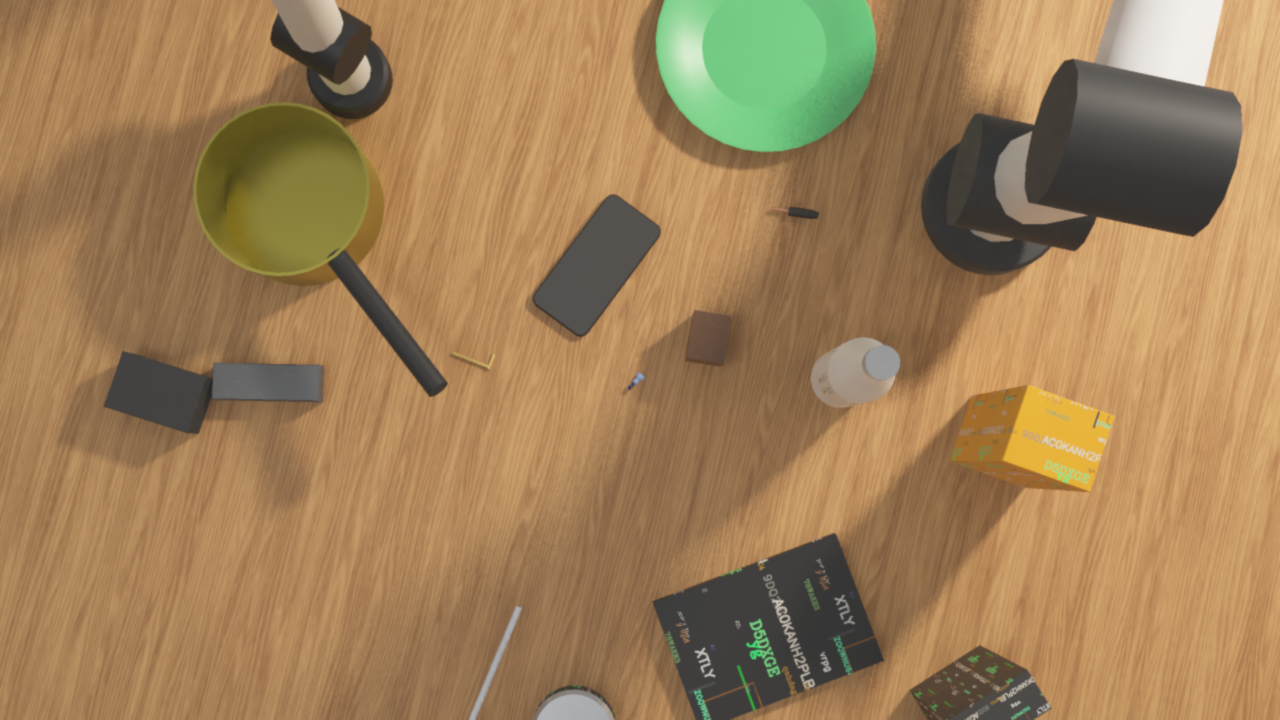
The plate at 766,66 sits 1.4 m from the camera.
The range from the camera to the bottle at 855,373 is 1.2 m.
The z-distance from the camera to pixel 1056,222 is 1.2 m.
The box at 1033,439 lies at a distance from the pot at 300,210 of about 0.8 m.
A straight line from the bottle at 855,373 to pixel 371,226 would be 0.5 m long.
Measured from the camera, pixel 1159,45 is 1.0 m away.
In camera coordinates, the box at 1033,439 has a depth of 1.2 m.
